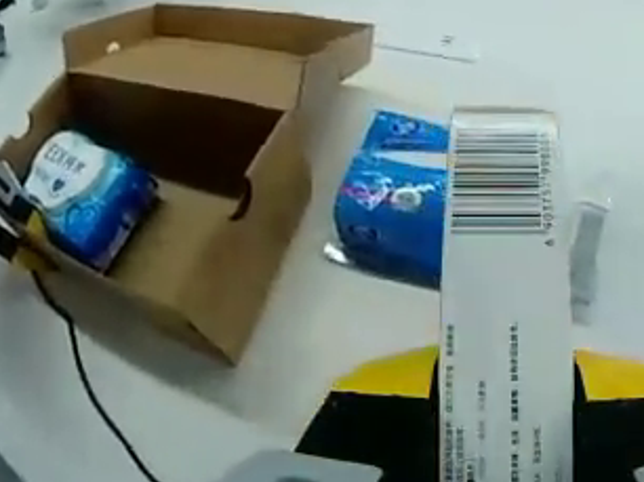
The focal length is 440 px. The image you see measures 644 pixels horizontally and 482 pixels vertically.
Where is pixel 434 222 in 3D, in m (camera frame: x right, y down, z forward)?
(0.069, -0.011, 0.266)

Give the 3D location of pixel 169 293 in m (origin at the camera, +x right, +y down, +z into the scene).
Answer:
(-0.122, 0.044, 0.333)

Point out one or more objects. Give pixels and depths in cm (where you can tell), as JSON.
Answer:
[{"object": "open cardboard shoe box", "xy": [186, 167], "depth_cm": 39.1}, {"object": "blue soft pack", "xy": [396, 213], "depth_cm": 27.3}, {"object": "small clear bottle", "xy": [588, 255]}]

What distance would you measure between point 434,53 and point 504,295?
1.437ft

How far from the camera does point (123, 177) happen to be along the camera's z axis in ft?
1.13

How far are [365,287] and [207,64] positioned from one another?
250 mm

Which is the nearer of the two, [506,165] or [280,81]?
[506,165]

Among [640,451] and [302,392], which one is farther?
[302,392]

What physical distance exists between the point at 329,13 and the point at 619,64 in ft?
1.26

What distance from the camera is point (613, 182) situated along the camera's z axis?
1.040 feet

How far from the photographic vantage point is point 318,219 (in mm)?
349

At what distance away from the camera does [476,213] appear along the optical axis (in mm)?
89

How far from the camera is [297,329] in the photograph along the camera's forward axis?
0.30m

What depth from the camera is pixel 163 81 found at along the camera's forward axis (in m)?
0.34

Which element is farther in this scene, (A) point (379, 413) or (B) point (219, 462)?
(B) point (219, 462)

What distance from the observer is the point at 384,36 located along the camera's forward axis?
0.48 meters

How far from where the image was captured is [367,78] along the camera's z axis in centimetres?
44.1

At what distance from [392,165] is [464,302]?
0.693 ft
